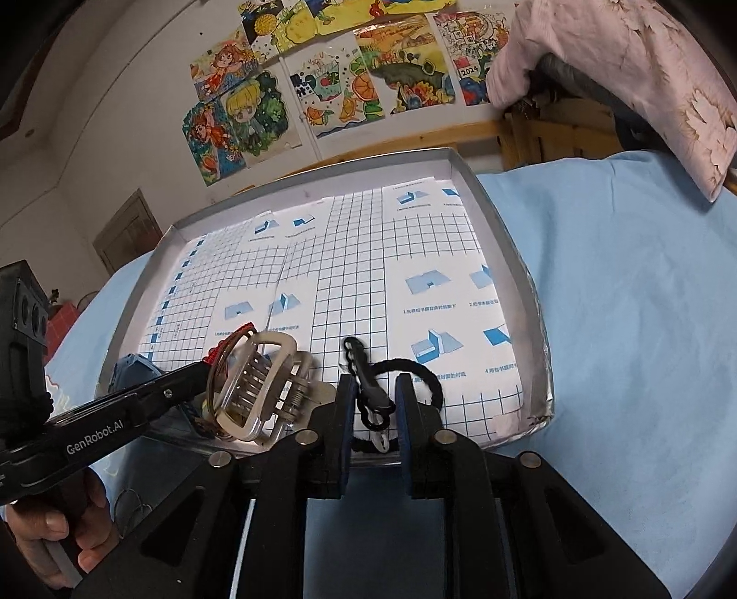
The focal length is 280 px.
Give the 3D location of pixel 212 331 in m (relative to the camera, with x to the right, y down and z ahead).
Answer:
(-0.126, 0.016, 0.201)

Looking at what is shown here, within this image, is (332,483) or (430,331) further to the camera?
(430,331)

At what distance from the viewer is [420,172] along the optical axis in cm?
25.0

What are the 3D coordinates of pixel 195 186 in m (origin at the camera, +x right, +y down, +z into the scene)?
(-0.817, -0.578, 1.041)

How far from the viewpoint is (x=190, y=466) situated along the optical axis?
0.14m

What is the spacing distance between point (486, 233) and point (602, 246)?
0.284ft

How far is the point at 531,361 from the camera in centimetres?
12.0

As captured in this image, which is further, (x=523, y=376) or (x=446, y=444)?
(x=523, y=376)

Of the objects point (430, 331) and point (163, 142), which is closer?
point (430, 331)

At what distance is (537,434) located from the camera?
0.339ft

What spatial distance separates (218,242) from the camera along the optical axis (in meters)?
0.28

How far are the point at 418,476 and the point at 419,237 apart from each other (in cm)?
17.5

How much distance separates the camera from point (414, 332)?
0.16m

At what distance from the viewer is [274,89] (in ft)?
2.49

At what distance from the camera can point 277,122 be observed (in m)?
0.85

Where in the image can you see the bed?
(622, 286)

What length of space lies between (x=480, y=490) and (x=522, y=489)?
0.042 ft

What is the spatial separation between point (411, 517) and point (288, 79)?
3.810 feet
